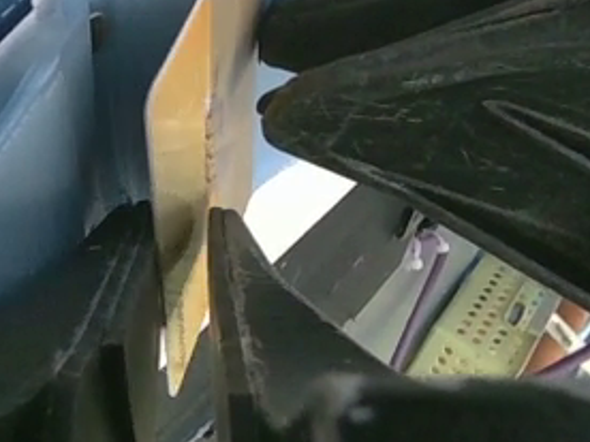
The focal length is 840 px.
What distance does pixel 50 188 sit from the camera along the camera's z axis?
109mm

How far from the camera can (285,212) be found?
10.01 inches

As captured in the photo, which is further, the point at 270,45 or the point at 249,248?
the point at 270,45

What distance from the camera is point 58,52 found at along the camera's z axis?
101 mm

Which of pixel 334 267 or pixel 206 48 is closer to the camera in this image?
pixel 206 48

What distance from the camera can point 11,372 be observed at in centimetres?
7.3

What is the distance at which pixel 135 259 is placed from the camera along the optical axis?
0.113m

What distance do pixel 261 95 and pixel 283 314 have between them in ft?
0.252

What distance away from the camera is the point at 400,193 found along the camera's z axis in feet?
0.501

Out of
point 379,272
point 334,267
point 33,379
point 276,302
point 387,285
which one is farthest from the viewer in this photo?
point 387,285

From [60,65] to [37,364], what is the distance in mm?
41

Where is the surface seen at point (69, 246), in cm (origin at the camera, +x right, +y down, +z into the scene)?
(-3.3, 0.4, 12.1)

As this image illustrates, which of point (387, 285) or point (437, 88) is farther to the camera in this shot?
point (387, 285)

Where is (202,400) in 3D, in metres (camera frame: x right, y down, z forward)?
(-0.031, 0.058, 0.281)

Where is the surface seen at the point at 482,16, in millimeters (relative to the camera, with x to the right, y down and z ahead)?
(30, -33, 135)

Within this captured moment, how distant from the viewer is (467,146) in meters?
0.145

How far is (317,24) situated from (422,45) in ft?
0.084

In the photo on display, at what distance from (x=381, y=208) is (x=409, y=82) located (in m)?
0.230

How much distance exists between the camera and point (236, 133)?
152mm

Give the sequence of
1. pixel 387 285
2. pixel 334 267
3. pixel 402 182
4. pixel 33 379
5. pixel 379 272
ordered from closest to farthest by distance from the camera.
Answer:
1. pixel 33 379
2. pixel 402 182
3. pixel 334 267
4. pixel 379 272
5. pixel 387 285

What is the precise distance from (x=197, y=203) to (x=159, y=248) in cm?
1.1

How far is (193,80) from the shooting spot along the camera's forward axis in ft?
0.392
